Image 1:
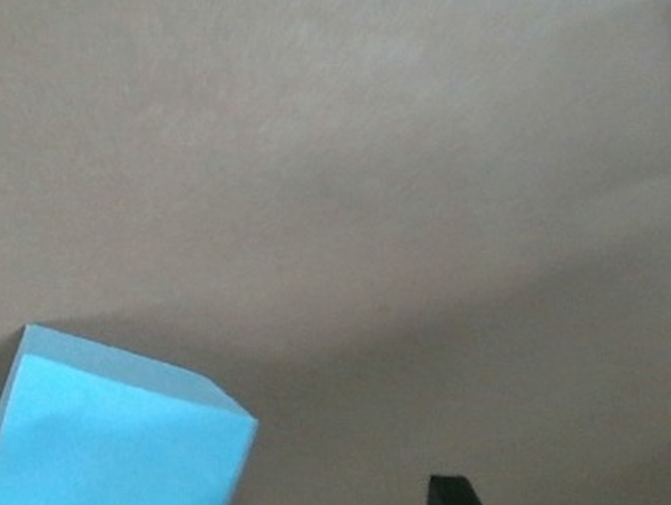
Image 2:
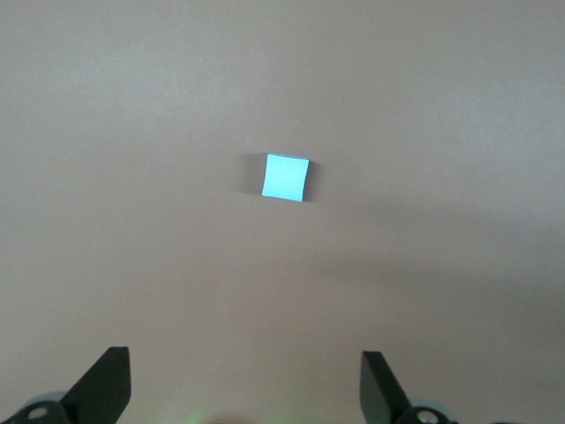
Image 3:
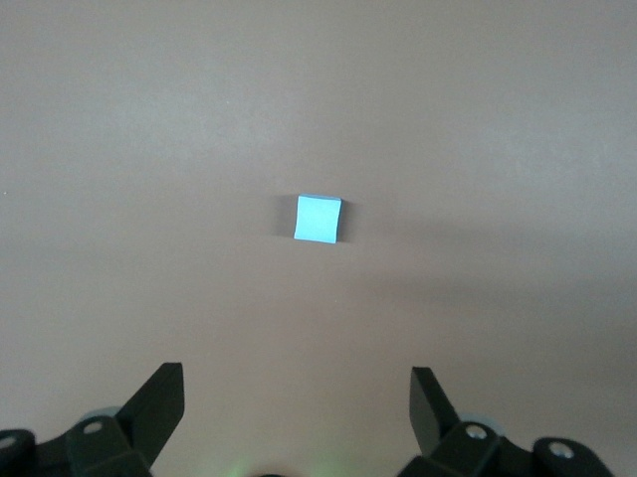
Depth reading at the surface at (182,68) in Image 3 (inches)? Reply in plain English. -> 22.3 inches from the camera.
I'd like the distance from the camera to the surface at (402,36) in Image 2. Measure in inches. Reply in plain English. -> Approximately 23.4 inches.
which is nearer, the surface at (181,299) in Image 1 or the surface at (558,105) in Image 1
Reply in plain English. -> The surface at (181,299) in Image 1 is nearer.
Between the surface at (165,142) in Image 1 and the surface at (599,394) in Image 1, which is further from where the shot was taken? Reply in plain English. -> The surface at (599,394) in Image 1 is further.
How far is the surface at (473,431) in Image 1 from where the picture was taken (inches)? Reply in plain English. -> 11.5 inches from the camera.
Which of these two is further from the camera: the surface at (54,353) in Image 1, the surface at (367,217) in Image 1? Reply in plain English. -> The surface at (367,217) in Image 1, by depth.
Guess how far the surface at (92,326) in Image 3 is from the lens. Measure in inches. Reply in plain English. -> 25.5 inches, roughly.
